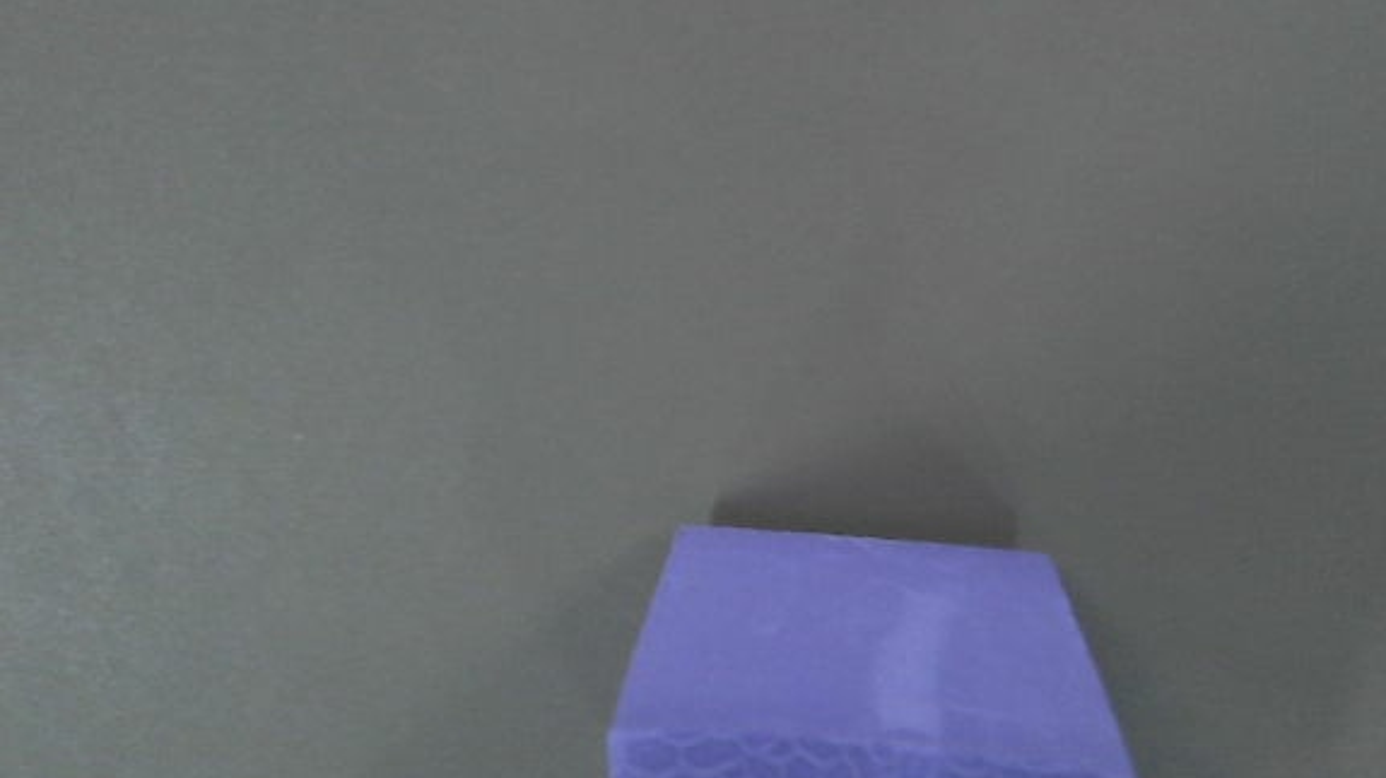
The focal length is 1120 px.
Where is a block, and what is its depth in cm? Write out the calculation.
Position in the image: (868, 682)
Endpoints: (625, 674), (1097, 674)
Span in the image = 1097 - 625 = 472 px
Real span ≈ 5.9 cm
Distance = focal length · real span / span in the image = 1120 · 5.9 / 472 = 14.0 cm
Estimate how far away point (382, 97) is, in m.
0.19
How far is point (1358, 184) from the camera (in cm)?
17.8
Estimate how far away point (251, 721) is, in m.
0.20
